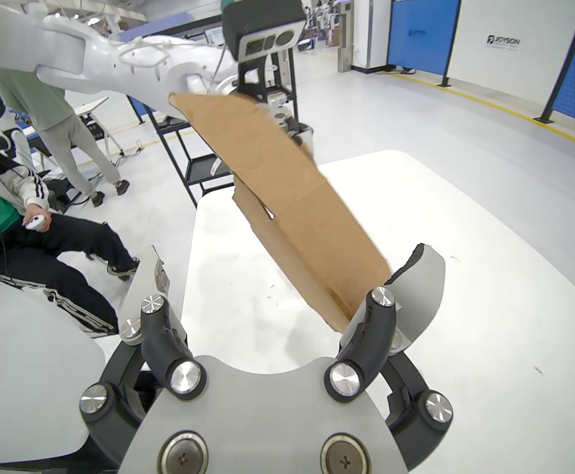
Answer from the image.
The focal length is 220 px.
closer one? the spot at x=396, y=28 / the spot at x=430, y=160 the spot at x=430, y=160
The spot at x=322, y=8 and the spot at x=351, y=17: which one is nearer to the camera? It looks like the spot at x=351, y=17 is nearer.
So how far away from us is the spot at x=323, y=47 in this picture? Maybe 446 cm.
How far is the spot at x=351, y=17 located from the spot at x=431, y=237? Looks like 490 cm.
